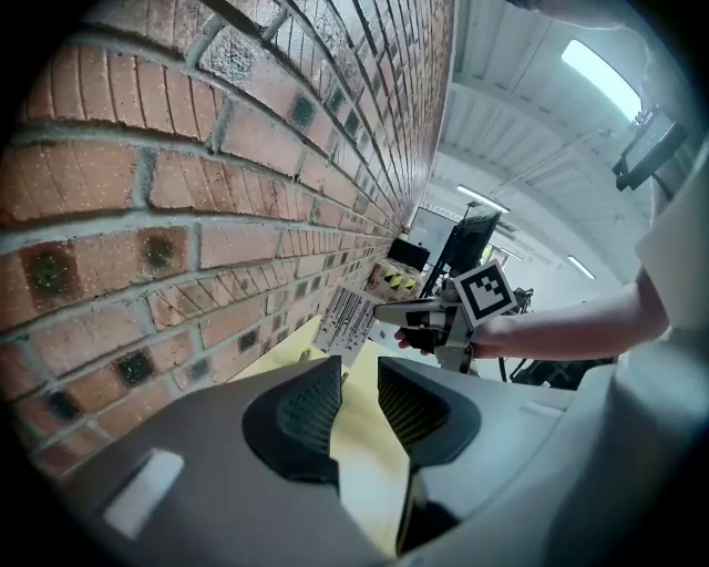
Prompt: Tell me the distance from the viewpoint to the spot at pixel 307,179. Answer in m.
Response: 0.235

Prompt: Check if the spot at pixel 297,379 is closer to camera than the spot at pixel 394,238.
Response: Yes

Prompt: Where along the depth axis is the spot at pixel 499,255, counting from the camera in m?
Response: 4.003

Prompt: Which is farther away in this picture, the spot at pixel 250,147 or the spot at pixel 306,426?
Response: spot at pixel 250,147

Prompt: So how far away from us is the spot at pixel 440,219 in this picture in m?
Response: 2.678

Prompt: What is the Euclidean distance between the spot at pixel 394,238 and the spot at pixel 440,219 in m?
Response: 1.519

